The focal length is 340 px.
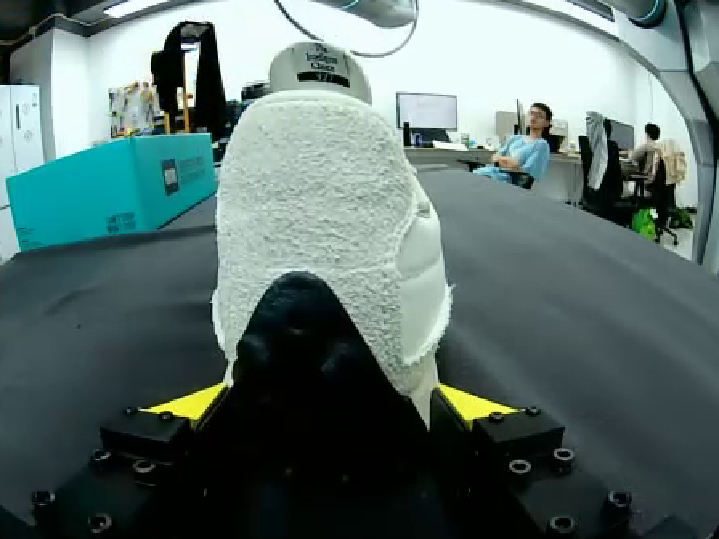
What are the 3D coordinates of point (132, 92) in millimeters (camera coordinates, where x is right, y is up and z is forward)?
(-2299, 1829, 2550)

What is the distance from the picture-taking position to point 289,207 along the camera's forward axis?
8.2 centimetres

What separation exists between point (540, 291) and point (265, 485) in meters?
0.214

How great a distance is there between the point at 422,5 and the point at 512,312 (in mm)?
3632

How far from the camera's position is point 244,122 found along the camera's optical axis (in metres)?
0.085

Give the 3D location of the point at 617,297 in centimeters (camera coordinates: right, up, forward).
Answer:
(19.6, -2.2, 20.2)

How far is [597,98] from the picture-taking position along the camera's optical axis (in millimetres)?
3045

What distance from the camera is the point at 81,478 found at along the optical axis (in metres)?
0.041

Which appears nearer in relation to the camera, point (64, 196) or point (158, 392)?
point (158, 392)

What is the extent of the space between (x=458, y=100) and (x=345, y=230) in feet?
11.514

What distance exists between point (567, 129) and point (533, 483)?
4155mm

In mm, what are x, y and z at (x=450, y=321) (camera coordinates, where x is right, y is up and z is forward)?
(53, -31, 192)

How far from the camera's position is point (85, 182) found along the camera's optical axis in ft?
1.144

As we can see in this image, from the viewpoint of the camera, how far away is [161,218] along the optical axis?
0.437 metres

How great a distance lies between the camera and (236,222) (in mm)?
86

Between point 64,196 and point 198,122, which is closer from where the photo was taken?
point 64,196

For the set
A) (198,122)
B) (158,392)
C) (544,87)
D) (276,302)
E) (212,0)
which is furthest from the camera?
(544,87)

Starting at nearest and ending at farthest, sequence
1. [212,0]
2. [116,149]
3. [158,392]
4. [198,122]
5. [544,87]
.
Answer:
[158,392]
[116,149]
[198,122]
[212,0]
[544,87]

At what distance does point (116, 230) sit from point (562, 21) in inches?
182.32

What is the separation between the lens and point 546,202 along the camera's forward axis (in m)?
0.512

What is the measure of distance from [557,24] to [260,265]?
14.960 ft

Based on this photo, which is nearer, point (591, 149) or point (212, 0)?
point (591, 149)

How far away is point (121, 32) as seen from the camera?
225.3cm
